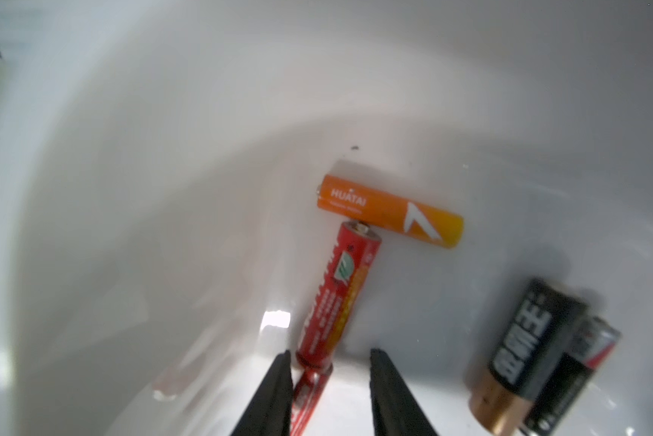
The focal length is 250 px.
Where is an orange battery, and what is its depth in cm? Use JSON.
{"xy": [389, 214], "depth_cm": 8.2}
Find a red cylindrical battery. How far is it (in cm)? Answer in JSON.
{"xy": [335, 292], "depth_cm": 8.5}
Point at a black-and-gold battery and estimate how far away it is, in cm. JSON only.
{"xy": [523, 347], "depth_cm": 8.3}
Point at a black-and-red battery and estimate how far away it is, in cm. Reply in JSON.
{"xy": [575, 374], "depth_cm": 8.2}
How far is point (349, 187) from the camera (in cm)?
8.4
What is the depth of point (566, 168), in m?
0.074
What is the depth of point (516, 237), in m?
0.080
